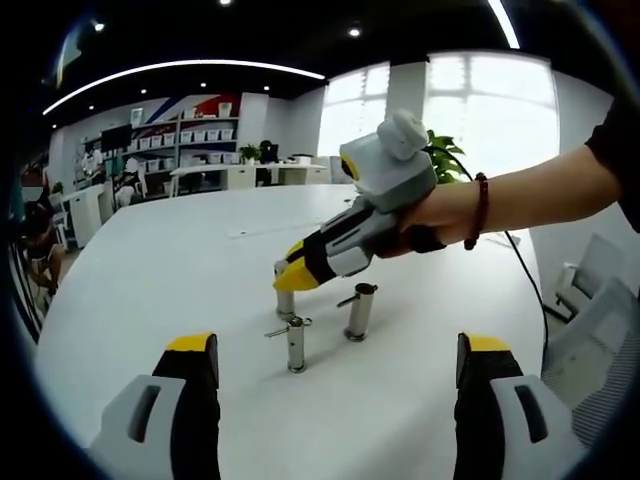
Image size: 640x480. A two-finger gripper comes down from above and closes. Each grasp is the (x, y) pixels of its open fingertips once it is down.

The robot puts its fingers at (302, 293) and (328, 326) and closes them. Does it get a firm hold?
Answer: No

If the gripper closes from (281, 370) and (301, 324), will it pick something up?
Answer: Yes

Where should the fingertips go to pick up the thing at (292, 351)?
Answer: [[282, 323], [308, 370]]

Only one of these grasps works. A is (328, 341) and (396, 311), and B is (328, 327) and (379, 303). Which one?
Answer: B

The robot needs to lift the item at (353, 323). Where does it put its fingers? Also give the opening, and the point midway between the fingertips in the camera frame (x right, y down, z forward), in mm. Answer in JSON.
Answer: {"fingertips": [[335, 305], [384, 314]], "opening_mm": 53, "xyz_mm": [28, 69, 210]}

